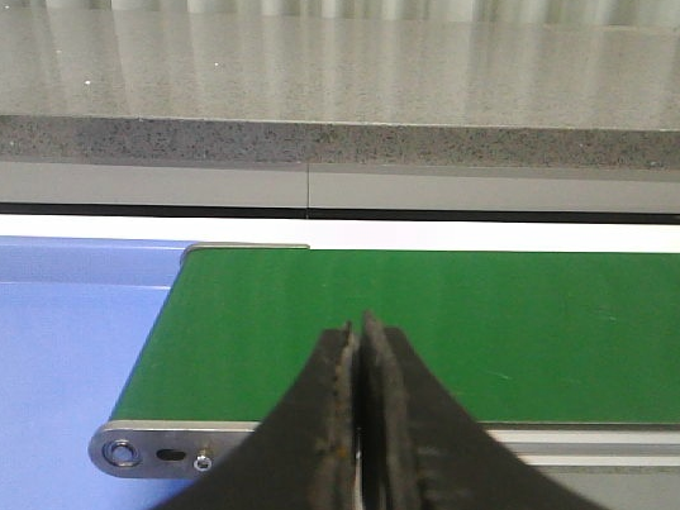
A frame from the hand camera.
point (x=402, y=113) vs point (x=526, y=285) closest: point (x=526, y=285)
point (x=402, y=113) to point (x=652, y=15) dist: 709 millimeters
point (x=654, y=22) camera depth: 1024 millimeters
point (x=284, y=389) depth: 280 millimeters
point (x=360, y=222) z distance from camera: 577 millimeters
nearer to lens (point (x=652, y=15) / point (x=410, y=315)): point (x=410, y=315)
